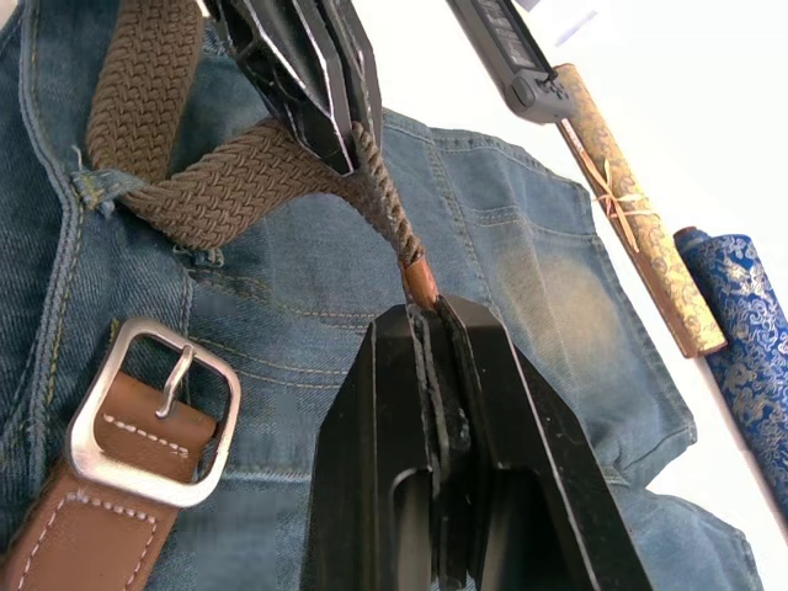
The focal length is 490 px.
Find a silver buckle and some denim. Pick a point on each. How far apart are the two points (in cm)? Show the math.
Silver buckle: pixel (89, 461), depth ≈ 11.2 cm
Denim: pixel (283, 302), depth ≈ 20.4 cm
Offset in the image plane ≈ 4.2 cm
Depth offset = 20.4 − 11.2 = 9.2 cm
Total distance = √(offset in the image plane² + depth offset²) = √(4.2² + 9.2²) = 10.1 cm
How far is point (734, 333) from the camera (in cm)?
52.1
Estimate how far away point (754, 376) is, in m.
0.50
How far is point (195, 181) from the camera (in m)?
0.14
